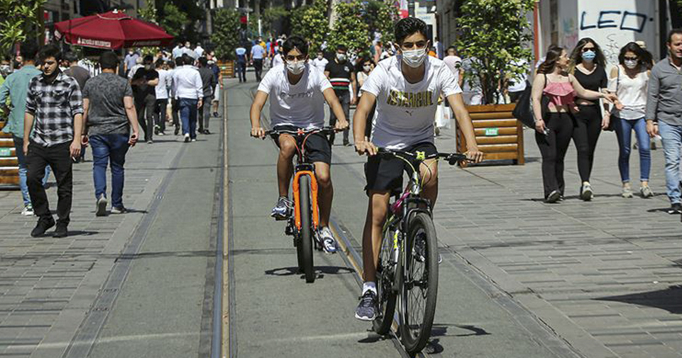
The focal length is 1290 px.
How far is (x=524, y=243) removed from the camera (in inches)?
443

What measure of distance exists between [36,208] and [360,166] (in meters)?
7.76

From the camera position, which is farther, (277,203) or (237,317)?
(277,203)

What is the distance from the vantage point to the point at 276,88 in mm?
10577

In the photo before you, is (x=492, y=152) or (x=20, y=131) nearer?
(x=20, y=131)

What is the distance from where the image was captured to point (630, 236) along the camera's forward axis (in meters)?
11.5

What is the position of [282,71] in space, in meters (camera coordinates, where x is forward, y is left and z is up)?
(10.64, 0.48, 0.89)

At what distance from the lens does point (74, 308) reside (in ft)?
28.9

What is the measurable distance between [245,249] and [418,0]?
42966mm

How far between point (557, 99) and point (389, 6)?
6393 cm

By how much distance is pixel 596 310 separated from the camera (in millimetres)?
8231

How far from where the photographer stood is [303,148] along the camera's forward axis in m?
10.2

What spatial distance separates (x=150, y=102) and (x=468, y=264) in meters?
17.4

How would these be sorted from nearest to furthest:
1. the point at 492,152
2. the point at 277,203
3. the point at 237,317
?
the point at 237,317
the point at 277,203
the point at 492,152

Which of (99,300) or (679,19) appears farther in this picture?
(679,19)

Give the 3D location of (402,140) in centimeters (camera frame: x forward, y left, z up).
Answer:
(764, -36, 23)

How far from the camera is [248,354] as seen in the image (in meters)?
7.22

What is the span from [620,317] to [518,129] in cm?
1144

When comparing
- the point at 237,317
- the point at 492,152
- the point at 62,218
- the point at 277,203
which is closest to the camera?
the point at 237,317

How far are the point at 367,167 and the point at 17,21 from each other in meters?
13.6

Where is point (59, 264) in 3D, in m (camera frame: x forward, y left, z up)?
(10.82, 2.37, -0.72)

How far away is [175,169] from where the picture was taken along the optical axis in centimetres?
2020

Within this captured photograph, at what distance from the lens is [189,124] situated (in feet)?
87.9
